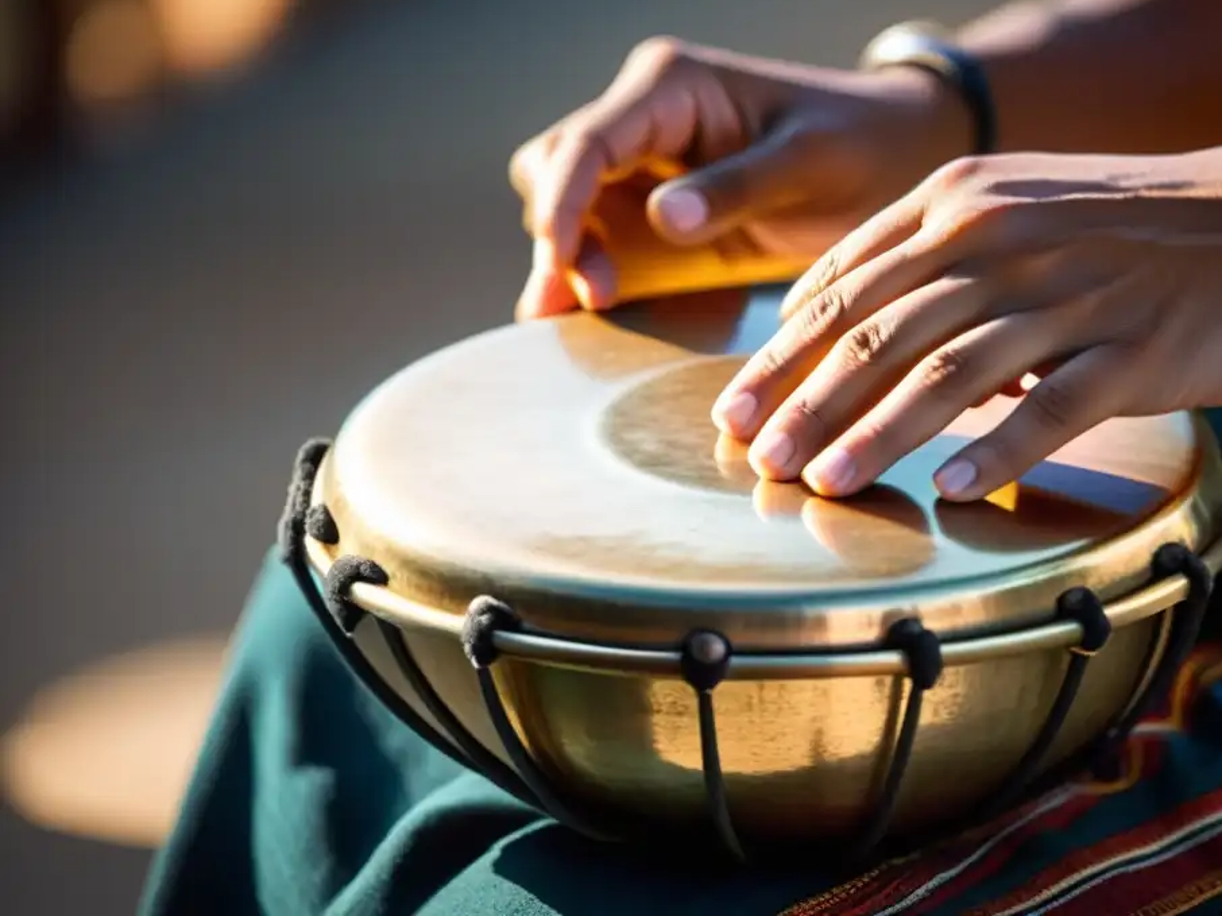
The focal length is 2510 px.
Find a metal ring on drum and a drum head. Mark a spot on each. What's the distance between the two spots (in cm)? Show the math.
Metal ring on drum: at (745, 591), depth ≈ 64.0 cm
Drum head: at (687, 509), depth ≈ 68.1 cm
Gap across the image ≈ 2.4 cm
Depth gap = 68.1 - 64.0 = 4.1 cm
Straight-line distance = sqrt(gap across the image^2 + depth gap^2) = sqrt(2.4^2 + 4.1^2) = 4.8 cm
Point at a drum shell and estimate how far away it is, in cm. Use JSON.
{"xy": [780, 733], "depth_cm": 65.5}
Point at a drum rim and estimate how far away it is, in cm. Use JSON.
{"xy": [824, 659], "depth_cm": 63.7}
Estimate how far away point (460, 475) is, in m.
0.713
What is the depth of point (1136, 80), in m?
0.990
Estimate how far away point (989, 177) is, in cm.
73.3
